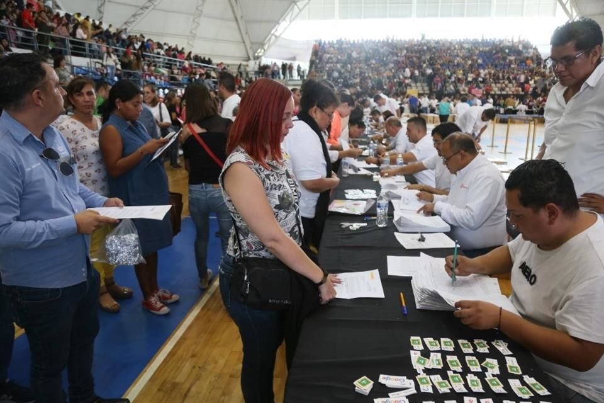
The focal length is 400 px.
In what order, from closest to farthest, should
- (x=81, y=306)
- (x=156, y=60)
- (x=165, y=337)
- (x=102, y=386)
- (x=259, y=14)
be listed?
(x=81, y=306) → (x=102, y=386) → (x=165, y=337) → (x=156, y=60) → (x=259, y=14)

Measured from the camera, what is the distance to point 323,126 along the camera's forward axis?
8.41 feet

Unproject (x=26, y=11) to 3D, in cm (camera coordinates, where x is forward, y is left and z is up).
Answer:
(895, 612, 421)

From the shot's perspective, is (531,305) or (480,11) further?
(480,11)

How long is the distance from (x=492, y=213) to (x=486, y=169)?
0.28 meters

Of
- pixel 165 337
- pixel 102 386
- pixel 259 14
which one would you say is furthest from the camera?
pixel 259 14

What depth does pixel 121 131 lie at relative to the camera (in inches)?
92.7

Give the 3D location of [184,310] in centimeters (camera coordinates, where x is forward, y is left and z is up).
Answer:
(288, 84, -78)

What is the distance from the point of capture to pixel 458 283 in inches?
61.4

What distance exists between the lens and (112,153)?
7.63 ft

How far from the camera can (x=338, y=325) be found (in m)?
1.33

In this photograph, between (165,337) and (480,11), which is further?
(480,11)

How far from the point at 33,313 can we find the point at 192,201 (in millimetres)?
1533

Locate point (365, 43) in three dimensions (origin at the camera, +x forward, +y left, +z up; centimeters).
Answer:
(2508, -397, 980)

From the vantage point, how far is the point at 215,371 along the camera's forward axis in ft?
7.29

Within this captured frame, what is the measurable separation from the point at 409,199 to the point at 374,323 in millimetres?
1679

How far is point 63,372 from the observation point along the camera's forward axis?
2291mm

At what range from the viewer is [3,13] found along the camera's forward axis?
8156 millimetres

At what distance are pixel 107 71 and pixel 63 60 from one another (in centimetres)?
314

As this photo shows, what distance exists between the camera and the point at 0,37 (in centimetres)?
761

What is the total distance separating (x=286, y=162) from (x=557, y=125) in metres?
1.48

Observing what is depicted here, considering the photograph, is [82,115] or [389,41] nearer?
[82,115]

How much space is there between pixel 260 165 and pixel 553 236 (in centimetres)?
96
